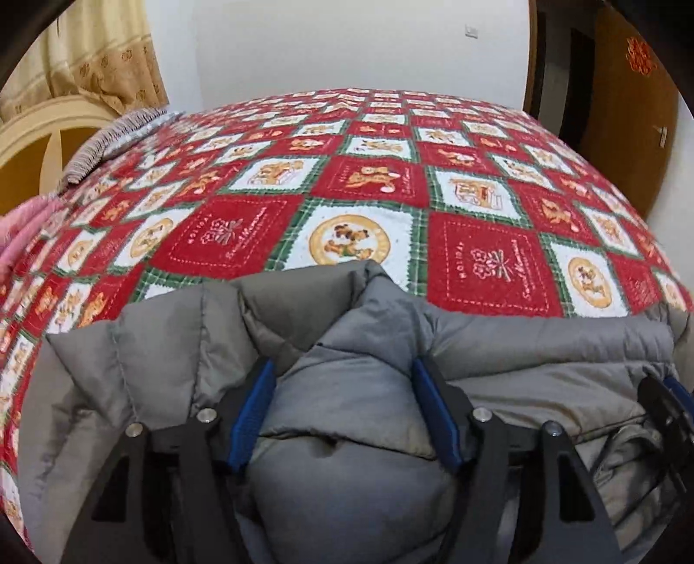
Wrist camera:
Input: Estimate depth: point (463, 189).
Output: The distance between the lens and point (463, 189) is 0.215 metres.
Input: Locate the grey puffer jacket with one point. Write "not visible" for anything that's not in the picture.
Output: (174, 356)
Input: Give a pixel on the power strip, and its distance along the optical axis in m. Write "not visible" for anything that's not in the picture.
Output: not visible
Input: What's the depth to point (371, 272)?
Output: Point (371, 272) is at a depth of 0.132 metres.
Input: For this photo, is point (325, 149) or the red patchwork quilt seen at (347, 174) closer to the camera? Write "not visible" for anything that's not in the picture.
Output: Of the two, point (325, 149) and the red patchwork quilt seen at (347, 174), the one nearest the camera is the red patchwork quilt seen at (347, 174).
